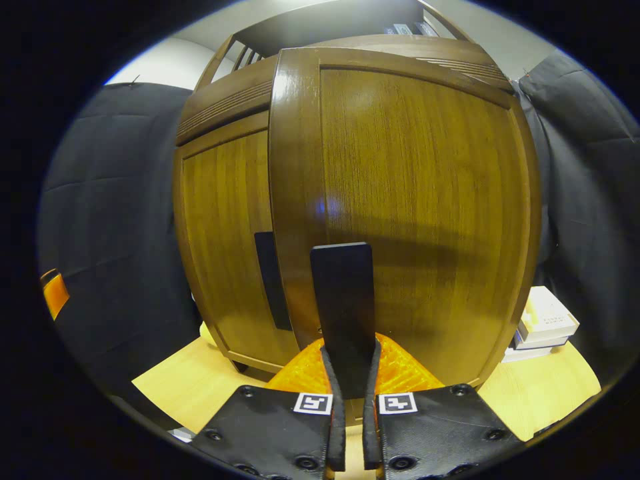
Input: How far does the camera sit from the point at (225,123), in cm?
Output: 26 centimetres
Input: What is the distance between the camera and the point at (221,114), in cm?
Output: 26 centimetres
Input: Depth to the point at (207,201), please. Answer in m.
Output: 0.29 metres
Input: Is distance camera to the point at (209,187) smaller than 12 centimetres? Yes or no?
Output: no
